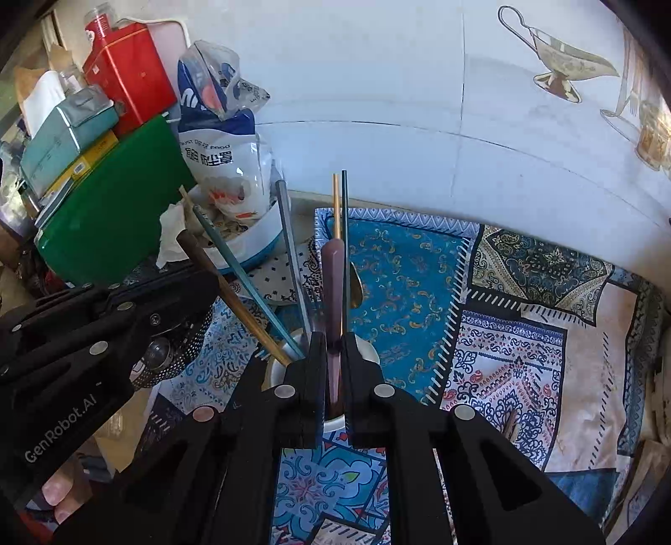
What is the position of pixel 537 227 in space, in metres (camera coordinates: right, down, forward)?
(0.272, -0.065, 0.249)

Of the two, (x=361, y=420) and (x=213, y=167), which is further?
(x=213, y=167)

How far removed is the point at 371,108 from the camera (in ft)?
0.787

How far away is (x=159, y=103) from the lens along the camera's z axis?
0.280 meters

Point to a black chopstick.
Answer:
(344,203)

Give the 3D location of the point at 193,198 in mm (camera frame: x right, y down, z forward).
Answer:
(-222, -129, 371)

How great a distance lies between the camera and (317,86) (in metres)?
0.238

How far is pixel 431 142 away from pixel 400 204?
0.357 ft

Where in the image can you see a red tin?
(130, 72)

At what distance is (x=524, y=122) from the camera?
16.5cm

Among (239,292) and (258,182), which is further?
(239,292)

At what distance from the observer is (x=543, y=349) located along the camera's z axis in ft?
0.772

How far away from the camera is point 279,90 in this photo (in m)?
0.257

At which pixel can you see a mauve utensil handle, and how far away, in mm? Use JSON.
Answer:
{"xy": [333, 285], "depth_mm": 100}

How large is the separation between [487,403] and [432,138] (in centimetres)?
30.2

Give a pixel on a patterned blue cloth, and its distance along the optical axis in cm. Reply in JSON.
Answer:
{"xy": [410, 268], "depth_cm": 34.0}

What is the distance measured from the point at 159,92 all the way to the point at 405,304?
49.7 centimetres

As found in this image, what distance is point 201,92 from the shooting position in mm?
172

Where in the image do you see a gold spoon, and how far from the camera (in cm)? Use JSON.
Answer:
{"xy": [356, 288], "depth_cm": 18.6}

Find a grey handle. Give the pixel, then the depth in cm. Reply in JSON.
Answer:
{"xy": [289, 234], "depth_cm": 18.5}

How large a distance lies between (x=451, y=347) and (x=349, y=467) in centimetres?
17.8

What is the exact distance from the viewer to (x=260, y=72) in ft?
0.780

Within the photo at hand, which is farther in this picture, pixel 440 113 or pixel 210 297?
pixel 440 113
